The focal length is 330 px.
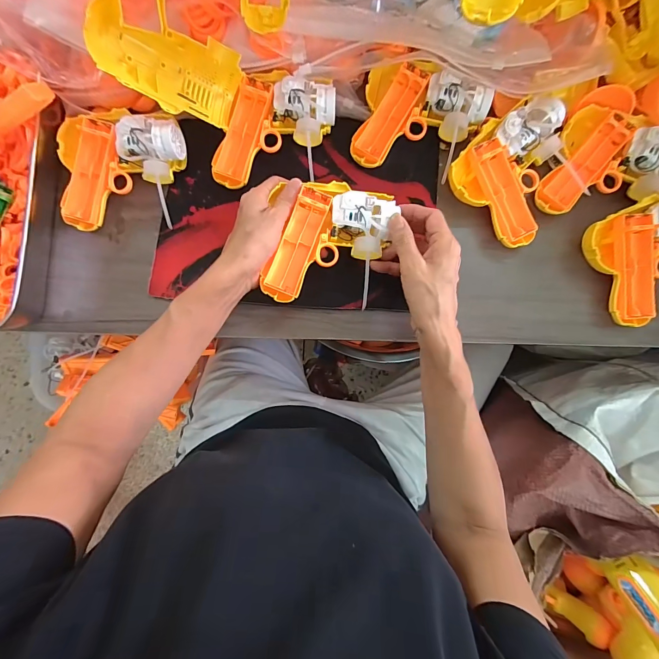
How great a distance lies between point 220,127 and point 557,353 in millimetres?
573

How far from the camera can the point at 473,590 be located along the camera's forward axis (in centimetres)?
25.5

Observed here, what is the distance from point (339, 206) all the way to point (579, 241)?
10.90 inches

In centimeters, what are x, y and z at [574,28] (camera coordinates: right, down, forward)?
(25.4, -31.2, 34.2)

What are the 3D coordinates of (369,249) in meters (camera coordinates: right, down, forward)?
(0.041, -0.083, 0.340)

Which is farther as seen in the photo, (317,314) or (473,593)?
(317,314)

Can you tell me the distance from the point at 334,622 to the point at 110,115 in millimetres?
490

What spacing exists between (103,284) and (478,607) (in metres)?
0.471

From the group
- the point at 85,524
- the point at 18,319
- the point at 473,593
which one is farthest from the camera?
the point at 18,319

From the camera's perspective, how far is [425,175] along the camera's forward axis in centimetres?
39.1

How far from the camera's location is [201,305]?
30.1cm

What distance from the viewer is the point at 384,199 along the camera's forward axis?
1.146 feet

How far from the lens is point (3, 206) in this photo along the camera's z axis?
34.0 centimetres

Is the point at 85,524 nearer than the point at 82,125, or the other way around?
the point at 85,524

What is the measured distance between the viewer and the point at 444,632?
187 mm

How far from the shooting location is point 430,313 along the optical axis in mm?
293

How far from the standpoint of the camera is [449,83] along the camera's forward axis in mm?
357

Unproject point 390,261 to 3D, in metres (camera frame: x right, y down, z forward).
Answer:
(0.065, -0.073, 0.351)

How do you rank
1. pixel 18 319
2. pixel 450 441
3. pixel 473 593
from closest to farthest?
pixel 473 593
pixel 450 441
pixel 18 319

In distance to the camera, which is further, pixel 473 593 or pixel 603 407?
pixel 603 407

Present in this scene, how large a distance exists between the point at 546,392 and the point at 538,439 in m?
0.092

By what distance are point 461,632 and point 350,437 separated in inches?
8.98

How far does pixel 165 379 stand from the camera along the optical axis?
303 millimetres
